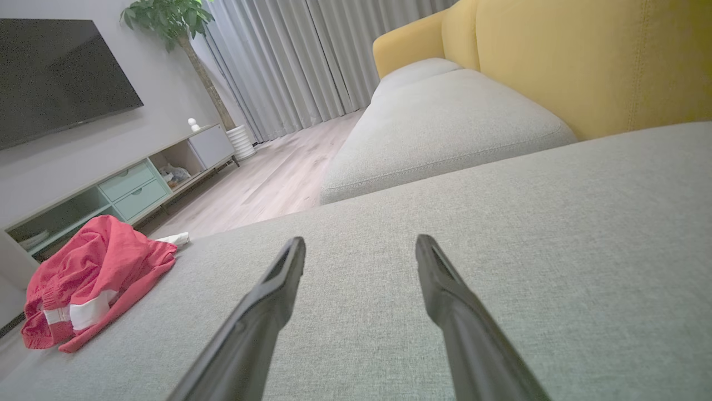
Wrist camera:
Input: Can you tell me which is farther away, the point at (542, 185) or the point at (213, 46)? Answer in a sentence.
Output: The point at (213, 46) is further away.
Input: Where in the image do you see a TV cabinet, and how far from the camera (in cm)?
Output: (110, 190), 179 cm
